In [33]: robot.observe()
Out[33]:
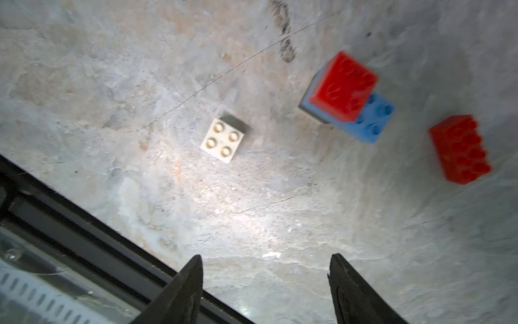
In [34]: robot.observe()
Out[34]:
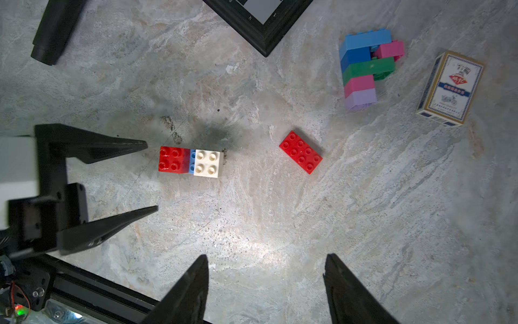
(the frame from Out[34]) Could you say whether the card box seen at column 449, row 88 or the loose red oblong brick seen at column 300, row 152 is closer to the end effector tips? loose red oblong brick
